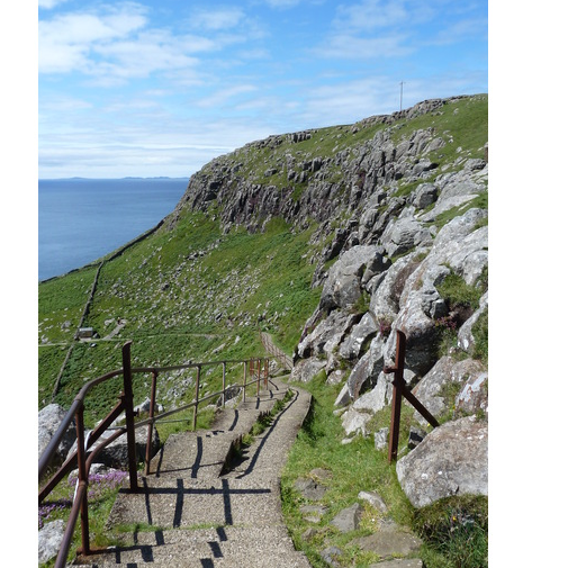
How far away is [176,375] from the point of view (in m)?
35.6

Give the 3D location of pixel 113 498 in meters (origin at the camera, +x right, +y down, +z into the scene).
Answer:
(-2.24, 2.81, 6.21)

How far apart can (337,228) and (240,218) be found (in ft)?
118

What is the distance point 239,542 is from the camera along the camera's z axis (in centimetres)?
486

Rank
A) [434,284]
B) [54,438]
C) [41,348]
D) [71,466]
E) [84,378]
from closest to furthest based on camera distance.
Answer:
[54,438], [71,466], [434,284], [84,378], [41,348]

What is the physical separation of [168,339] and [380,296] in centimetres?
3371

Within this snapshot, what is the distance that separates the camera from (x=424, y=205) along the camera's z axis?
2722 cm

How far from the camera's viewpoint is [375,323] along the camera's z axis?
51.5ft

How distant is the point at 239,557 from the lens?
4479 mm

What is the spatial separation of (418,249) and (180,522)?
1295 cm

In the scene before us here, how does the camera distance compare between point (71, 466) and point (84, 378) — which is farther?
point (84, 378)

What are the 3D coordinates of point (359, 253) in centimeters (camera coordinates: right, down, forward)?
(335, -135, 2173)

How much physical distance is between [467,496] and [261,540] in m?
2.17

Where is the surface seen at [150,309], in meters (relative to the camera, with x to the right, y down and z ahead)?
(-16.28, 3.15, 58.07)

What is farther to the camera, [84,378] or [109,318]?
[109,318]

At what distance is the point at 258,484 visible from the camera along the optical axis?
278 inches

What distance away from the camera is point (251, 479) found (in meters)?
7.25

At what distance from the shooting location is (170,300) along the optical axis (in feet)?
195

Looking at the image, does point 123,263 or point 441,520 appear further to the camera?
point 123,263

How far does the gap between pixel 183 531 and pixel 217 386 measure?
21263mm

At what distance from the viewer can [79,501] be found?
389 cm

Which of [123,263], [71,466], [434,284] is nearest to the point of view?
[71,466]

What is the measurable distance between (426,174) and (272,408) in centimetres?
2985
